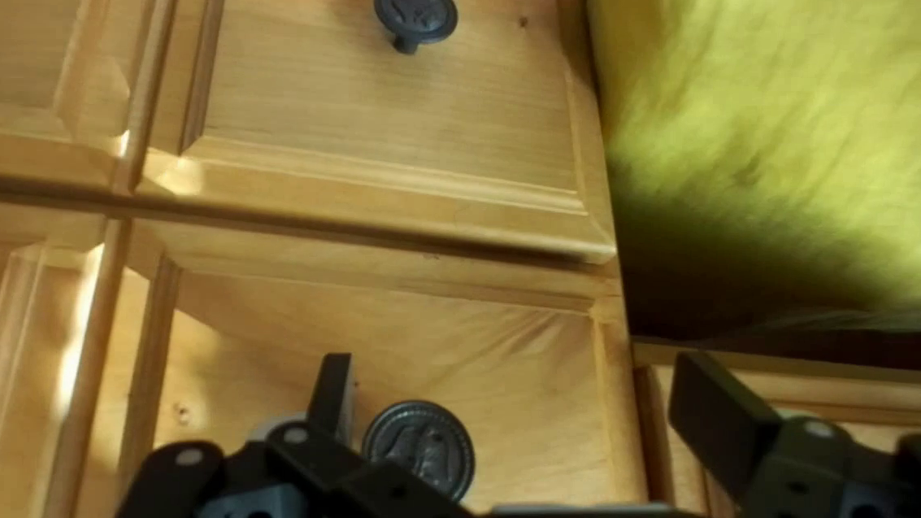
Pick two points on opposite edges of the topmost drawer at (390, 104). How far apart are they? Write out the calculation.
True size ≈ 16.8 cm
Edge pixels: (162, 74), (599, 132)
Apparent size = √((599 - 162)² + (132 - 74)²) = 441 px
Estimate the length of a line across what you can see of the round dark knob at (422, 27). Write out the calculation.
True size ≈ 2.5 cm
Edge pixels: (386, 27), (455, 27)
Apparent size = 455 - 386 = 69 px
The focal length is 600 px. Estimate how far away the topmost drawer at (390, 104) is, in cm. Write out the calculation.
Distance from the camera = focal length × true size / apparent size = 600 × 16.8 / 441 = 22.9 cm
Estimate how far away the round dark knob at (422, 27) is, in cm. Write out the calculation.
Distance from the camera = focal length × true size / apparent size = 600 × 2.5 / 69 = 21.7 cm
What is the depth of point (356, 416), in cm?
17.5
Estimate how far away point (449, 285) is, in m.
0.203
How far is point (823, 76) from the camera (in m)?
0.212
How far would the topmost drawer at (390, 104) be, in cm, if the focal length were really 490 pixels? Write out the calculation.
Distance from the camera = focal length × true size / apparent size = 490 × 16.8 / 441 = 18.7 cm
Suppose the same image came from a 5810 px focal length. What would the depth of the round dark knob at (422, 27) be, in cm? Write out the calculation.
Distance from the camera = focal length × true size / apparent size = 5810 × 2.5 / 69 = 210.5 cm
